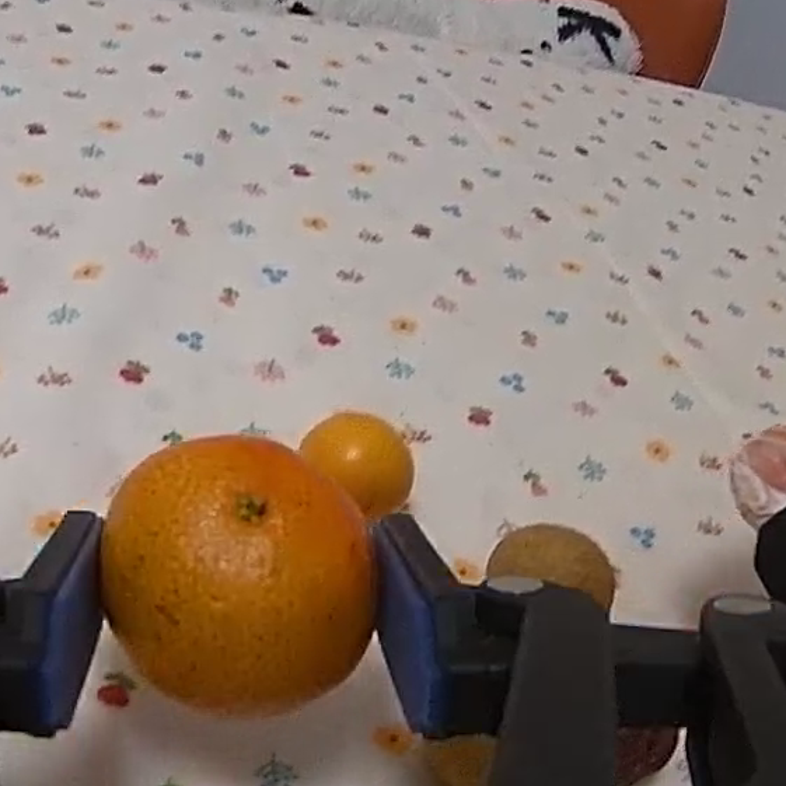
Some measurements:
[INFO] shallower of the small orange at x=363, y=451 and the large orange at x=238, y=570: The large orange
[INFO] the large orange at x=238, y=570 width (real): 3.6 centimetres
